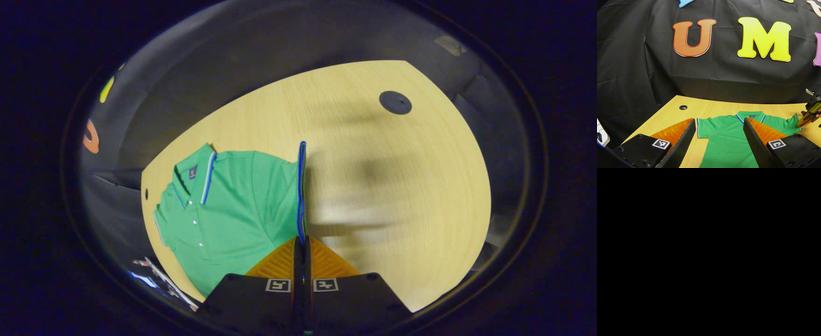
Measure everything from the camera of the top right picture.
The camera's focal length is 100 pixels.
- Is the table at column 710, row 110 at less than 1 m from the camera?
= yes
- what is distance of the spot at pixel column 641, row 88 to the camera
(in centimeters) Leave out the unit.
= 65.3
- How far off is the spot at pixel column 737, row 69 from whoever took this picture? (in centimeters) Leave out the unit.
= 57.2
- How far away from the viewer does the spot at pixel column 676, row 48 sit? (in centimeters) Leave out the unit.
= 62.8
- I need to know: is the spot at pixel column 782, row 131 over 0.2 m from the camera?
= yes
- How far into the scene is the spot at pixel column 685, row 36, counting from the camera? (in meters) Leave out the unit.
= 0.587
